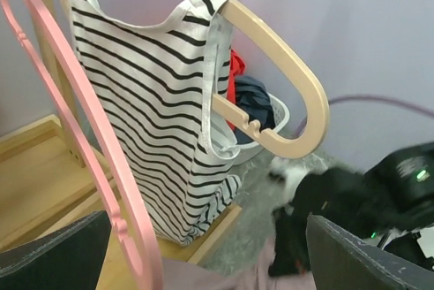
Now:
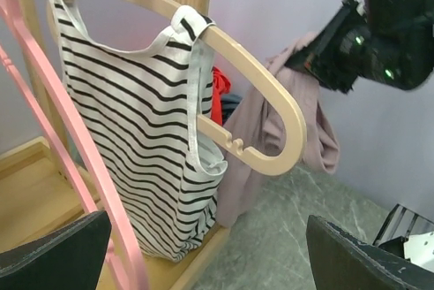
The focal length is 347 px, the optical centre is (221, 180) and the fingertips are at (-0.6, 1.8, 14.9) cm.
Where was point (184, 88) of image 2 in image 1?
[200, 65]
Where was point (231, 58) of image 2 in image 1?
[251, 34]
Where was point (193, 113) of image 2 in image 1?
[208, 93]
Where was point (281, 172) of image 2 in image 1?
[300, 156]
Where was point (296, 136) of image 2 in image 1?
[318, 119]
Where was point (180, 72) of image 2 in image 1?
[196, 49]
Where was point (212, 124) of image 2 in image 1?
[228, 104]
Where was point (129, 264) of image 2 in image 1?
[140, 245]
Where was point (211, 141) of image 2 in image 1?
[225, 123]
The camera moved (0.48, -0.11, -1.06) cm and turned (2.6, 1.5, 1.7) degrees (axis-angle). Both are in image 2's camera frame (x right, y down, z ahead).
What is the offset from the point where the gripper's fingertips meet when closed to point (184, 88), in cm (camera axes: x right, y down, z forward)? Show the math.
Match in image 1: (200, 65)
Lens distortion: small
Corrected for the turn = (200, 65) rotated by (-2.6, -1.5, -1.7) degrees = (188, 83)
Shift in y = 83 − 88 = -5 px, too small to triangulate
Depth ≈ 32.6 cm
Right of the camera = (x − centre x) × depth ÷ focal length = (184 − 221) × 32.6 ÷ 347 = -3.5 cm
Down from the camera = (y − centre y) × depth ÷ focal length = (88 − 180) × 32.6 ÷ 347 = -8.6 cm
Offset = (right, down, depth) − fingertips = (-3.5, -8.6, 32.6) − (-0.6, 1.8, 14.9) = (-2.9, -10.4, 17.7) cm
Between the fingers? no
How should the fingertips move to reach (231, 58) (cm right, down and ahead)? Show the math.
Match in image 1: (251, 34)
Lens distortion: small
Corrected for the turn = (251, 34) rotated by (-2.6, -1.5, -1.7) degrees = (237, 52)
Shift in x = 237 − 231 = 6 px, too small to triangulate
Depth ≈ 28.1 cm
Right of the camera = (x − centre x) × depth ÷ focal length = (231 − 221) × 28.1 ÷ 347 = 0.8 cm
Down from the camera = (y − centre y) × depth ÷ focal length = (58 − 180) × 28.1 ÷ 347 = -9.9 cm
Offset = (right, down, depth) − fingertips = (0.8, -9.9, 28.1) − (-0.6, 1.8, 14.9) = (1.4, -11.7, 13.2) cm
Between the fingers? no
